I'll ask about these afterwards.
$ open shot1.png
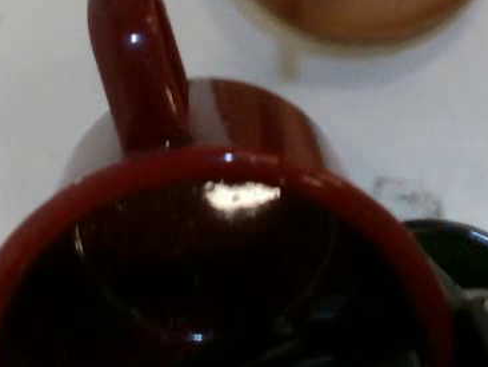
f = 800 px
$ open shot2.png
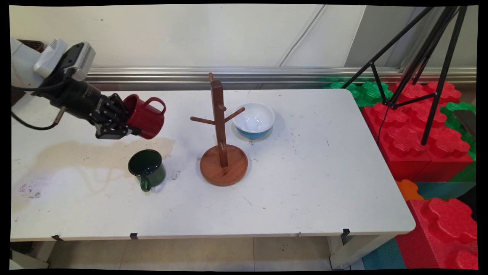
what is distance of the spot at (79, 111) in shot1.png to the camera 405 millimeters.
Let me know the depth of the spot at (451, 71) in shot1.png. 391 millimeters.
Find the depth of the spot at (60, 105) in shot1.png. 407 millimeters.
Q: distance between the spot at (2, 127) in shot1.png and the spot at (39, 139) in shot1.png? 21 millimeters.
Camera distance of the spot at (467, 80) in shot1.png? 389 millimeters.
